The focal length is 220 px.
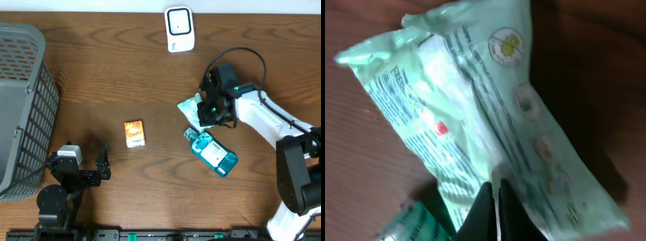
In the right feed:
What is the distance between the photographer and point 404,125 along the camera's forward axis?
102 mm

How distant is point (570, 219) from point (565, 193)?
1.2 cm

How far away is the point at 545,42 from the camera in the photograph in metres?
0.10

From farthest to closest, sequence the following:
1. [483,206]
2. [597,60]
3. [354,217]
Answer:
[354,217] > [597,60] > [483,206]

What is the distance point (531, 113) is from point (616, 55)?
0.04 meters

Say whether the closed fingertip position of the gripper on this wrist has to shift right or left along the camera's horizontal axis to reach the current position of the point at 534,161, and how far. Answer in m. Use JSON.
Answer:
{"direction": "right", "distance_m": 0.018}

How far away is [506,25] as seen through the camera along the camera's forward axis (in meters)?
0.08

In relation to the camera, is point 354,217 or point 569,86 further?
point 354,217

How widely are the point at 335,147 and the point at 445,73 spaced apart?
109 mm

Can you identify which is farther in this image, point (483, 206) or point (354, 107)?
point (354, 107)

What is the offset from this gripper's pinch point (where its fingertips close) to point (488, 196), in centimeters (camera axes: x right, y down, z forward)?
(-0.1, -0.7, -1.7)

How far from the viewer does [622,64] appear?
0.09m

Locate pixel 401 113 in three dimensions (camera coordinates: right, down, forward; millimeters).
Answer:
(-38, -3, 99)

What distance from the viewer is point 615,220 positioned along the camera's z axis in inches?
3.53

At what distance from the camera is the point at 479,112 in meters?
0.09

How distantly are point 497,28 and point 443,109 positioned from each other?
0.04 meters

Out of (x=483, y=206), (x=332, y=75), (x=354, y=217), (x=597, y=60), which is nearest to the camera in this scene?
(x=483, y=206)

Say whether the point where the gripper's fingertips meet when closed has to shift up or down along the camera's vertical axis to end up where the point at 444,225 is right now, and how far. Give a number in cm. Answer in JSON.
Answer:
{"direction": "down", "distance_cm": 3.0}

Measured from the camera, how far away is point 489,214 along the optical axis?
67 mm

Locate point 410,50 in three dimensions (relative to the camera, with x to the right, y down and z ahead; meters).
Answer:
(-0.031, -0.029, 0.090)

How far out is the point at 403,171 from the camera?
0.443 feet

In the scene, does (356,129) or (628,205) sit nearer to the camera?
(628,205)

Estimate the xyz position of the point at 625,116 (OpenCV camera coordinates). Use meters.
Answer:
(0.063, -0.002, 0.095)

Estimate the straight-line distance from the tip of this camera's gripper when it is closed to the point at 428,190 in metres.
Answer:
0.05

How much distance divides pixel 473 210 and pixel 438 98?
46 millimetres

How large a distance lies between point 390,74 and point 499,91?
49 millimetres

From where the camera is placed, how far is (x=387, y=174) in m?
0.14
